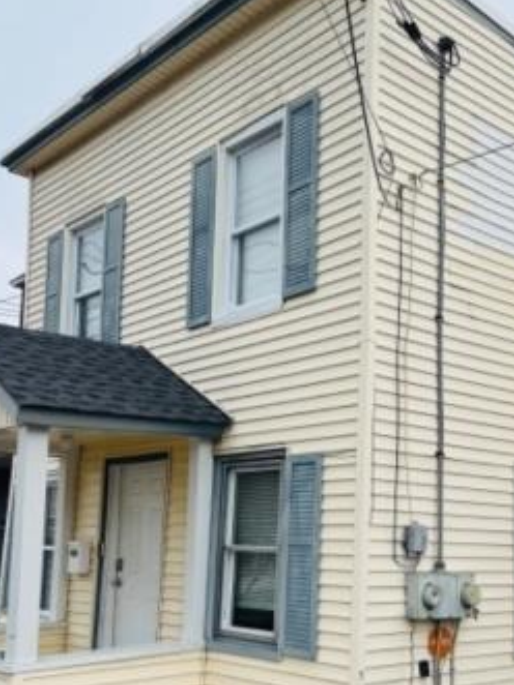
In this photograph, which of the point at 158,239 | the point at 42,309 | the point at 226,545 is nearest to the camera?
the point at 226,545

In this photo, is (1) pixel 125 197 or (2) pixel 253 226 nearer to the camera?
(2) pixel 253 226

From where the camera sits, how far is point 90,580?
840cm

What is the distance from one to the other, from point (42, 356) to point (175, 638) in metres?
2.64

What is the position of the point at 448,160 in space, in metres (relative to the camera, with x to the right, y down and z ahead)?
(1.54, -1.45, 7.10)

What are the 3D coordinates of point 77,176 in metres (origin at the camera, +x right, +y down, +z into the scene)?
(-2.03, -1.86, 10.07)

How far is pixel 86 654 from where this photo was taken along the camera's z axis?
20.2 feet

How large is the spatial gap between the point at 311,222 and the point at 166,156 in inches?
94.8

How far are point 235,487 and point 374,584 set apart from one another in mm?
1747

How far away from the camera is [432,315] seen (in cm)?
664

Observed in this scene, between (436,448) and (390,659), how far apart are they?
5.24ft

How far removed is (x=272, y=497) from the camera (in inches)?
269

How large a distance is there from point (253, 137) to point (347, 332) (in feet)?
7.53

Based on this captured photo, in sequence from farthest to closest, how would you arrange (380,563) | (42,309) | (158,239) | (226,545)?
1. (42,309)
2. (158,239)
3. (226,545)
4. (380,563)

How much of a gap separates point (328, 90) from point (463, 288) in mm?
1874

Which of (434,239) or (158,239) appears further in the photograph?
(158,239)

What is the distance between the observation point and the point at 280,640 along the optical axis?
243 inches

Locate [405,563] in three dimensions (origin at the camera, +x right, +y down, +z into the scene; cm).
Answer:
(106, 159, 604)

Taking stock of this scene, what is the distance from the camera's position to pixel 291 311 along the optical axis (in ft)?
22.5

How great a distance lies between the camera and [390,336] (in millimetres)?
6283

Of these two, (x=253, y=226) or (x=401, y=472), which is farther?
(x=253, y=226)

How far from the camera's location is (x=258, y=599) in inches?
264

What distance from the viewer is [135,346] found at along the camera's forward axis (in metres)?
8.52
